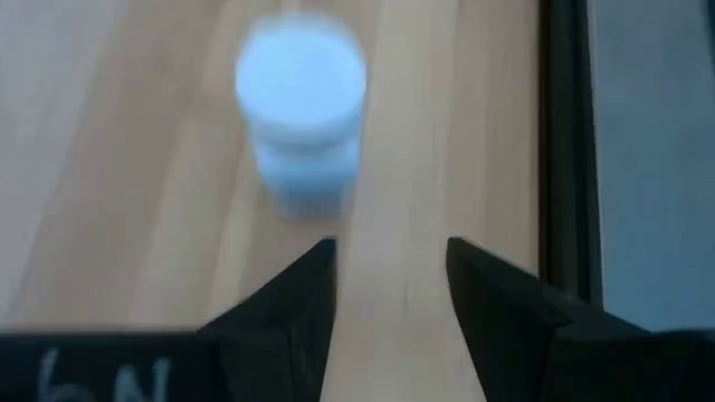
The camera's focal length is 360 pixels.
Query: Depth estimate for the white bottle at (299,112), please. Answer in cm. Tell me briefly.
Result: From the lens, the white bottle at (299,112) is about 10.5 cm away.
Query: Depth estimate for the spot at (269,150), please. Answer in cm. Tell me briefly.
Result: From the lens, the spot at (269,150) is about 11.2 cm away.
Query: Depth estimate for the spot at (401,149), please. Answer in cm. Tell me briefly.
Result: From the lens, the spot at (401,149) is about 19.7 cm away.
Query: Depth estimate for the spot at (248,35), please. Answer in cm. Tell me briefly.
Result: From the lens, the spot at (248,35) is about 20.7 cm away.
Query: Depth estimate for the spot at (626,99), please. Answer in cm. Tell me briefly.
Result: From the lens, the spot at (626,99) is about 23.6 cm away.
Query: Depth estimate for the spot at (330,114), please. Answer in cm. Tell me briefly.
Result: From the lens, the spot at (330,114) is about 10.7 cm away.
